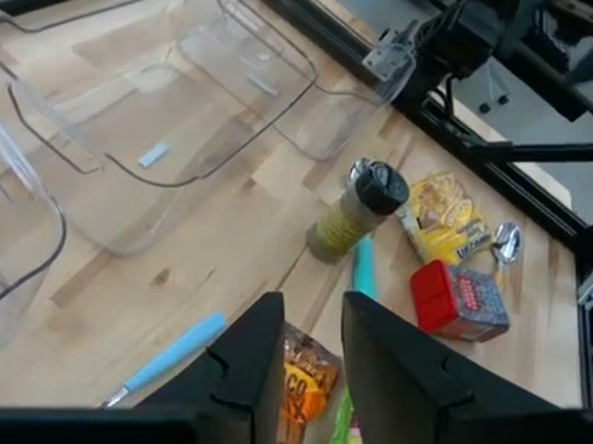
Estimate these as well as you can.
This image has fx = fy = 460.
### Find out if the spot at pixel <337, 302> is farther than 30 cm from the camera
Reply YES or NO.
YES

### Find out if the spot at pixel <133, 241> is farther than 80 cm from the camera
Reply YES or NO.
NO

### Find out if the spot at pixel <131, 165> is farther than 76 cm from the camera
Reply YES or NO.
NO

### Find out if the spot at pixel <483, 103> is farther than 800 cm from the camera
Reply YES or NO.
NO

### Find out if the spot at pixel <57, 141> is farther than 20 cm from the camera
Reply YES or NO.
YES

